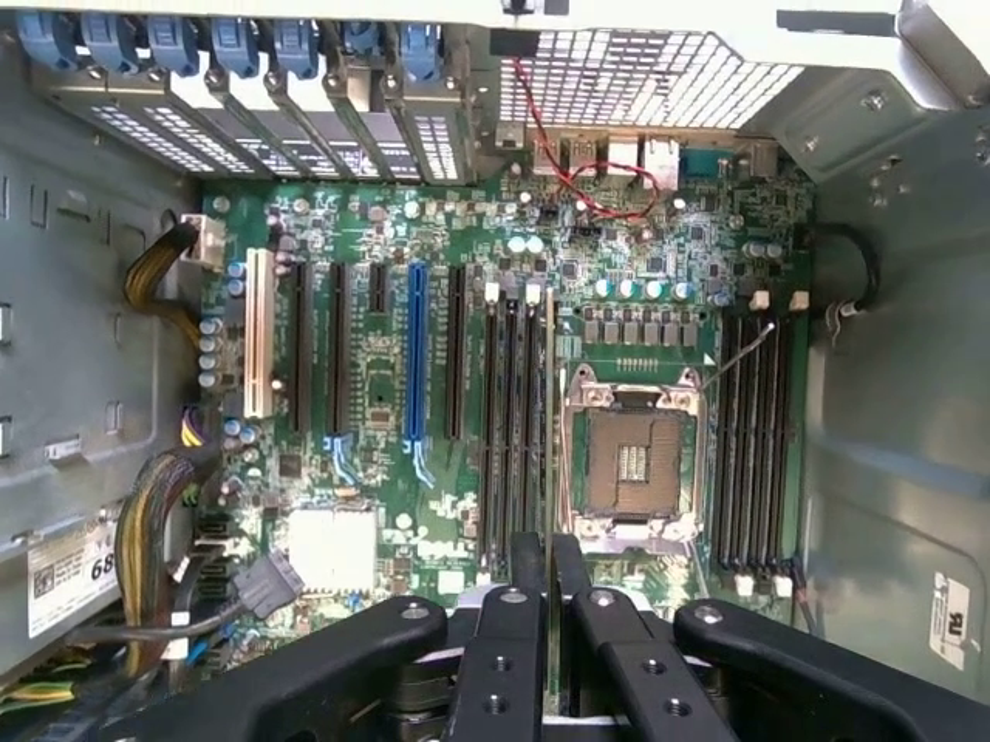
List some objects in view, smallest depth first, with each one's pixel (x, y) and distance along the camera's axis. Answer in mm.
- yellow black cable bundle: [163, 481], 244 mm
- yellow black cable bundle: [143, 279], 250 mm
- yellow black cable bundle: [31, 694], 254 mm
- black cable connector: [271, 583], 258 mm
- yellow black cable bundle: [192, 436], 284 mm
- green motherboard: [404, 382], 321 mm

